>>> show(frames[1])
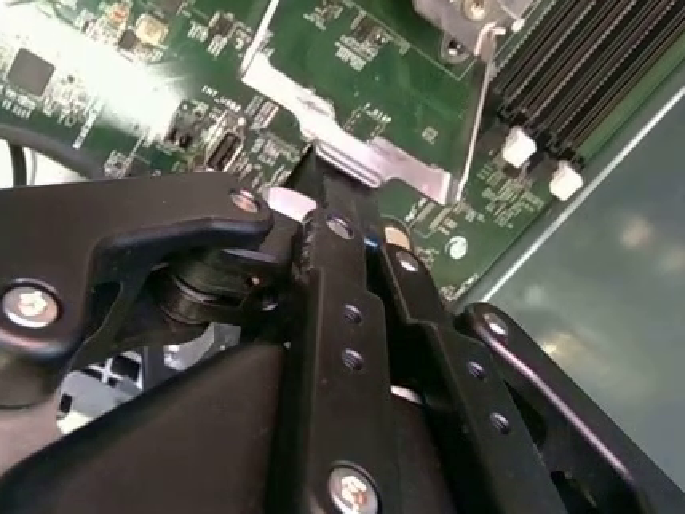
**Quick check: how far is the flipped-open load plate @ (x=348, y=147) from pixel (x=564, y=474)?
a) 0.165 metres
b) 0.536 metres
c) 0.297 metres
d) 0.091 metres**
d)

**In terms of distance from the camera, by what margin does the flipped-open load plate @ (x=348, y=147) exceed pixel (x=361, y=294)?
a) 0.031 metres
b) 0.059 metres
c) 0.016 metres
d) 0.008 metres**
b)

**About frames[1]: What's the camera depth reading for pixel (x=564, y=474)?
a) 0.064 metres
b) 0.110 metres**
b)

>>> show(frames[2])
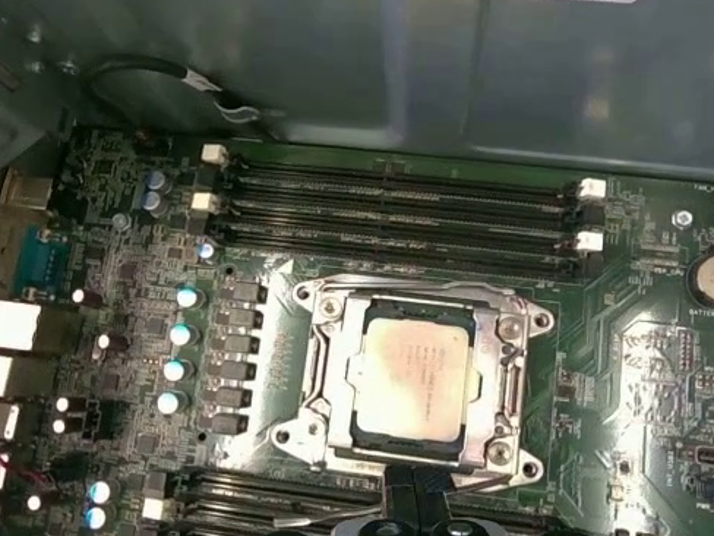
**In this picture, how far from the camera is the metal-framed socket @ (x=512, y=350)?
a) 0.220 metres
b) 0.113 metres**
a)

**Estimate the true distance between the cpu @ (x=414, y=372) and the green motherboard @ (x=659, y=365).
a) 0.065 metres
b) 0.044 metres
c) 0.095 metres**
c)

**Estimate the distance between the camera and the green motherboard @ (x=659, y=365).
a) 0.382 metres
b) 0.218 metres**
b)

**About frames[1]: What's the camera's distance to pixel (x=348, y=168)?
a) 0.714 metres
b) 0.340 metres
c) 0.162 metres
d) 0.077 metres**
c)

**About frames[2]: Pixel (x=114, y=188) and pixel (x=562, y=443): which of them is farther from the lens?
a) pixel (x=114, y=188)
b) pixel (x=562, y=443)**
a)

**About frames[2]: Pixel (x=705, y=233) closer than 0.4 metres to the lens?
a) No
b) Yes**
b)

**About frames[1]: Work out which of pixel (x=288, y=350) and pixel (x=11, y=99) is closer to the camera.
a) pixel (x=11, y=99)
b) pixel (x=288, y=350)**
b)

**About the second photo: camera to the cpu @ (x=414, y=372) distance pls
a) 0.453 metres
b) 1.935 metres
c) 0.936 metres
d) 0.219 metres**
d)

